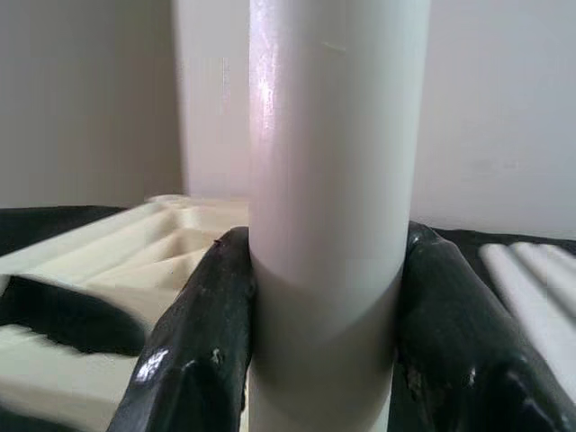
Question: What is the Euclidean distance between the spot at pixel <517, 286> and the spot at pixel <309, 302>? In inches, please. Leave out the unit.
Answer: 15.2

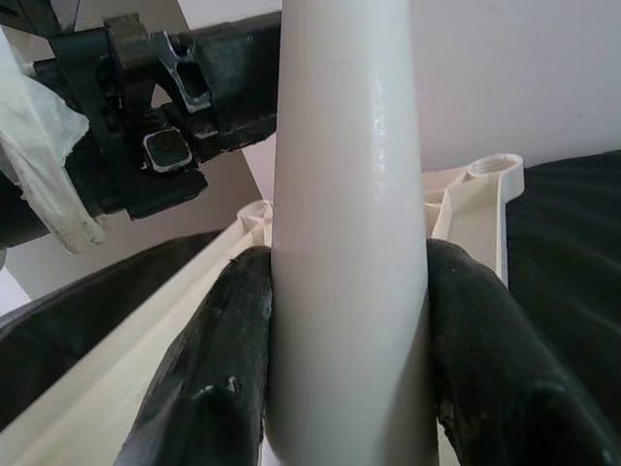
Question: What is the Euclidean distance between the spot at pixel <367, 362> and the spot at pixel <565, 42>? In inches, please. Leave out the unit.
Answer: 20.6

